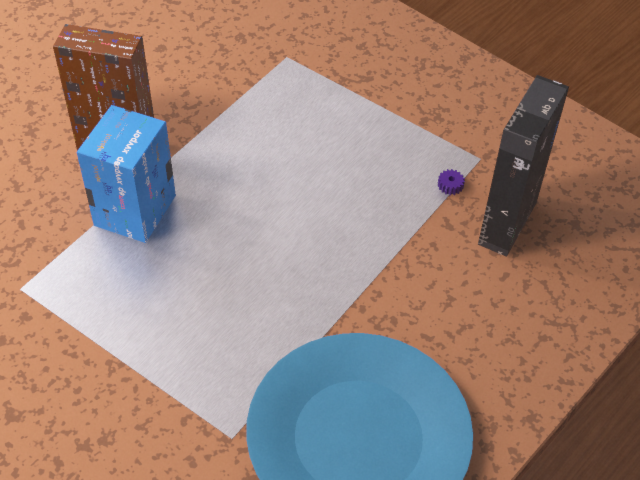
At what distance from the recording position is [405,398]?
3.404ft

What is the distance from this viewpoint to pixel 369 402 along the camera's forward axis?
3.394ft

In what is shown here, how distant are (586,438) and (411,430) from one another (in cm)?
95.4

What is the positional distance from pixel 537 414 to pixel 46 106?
0.690 meters

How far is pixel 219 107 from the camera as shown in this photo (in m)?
1.291

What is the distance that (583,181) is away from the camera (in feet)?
4.026

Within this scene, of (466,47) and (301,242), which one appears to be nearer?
(301,242)

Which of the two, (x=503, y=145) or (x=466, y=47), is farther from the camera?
(x=466, y=47)

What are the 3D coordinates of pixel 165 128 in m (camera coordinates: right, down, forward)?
(-0.163, -0.118, 1.109)

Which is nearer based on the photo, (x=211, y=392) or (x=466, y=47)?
(x=211, y=392)

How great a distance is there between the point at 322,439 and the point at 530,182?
0.340 metres

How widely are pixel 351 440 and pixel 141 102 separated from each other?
44.0 cm

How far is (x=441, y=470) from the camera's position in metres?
0.981

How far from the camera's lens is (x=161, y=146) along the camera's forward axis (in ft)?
3.653

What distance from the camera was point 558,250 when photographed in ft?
3.815

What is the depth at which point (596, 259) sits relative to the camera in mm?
1156

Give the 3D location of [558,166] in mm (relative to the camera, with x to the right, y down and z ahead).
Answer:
(282, -87, 1241)
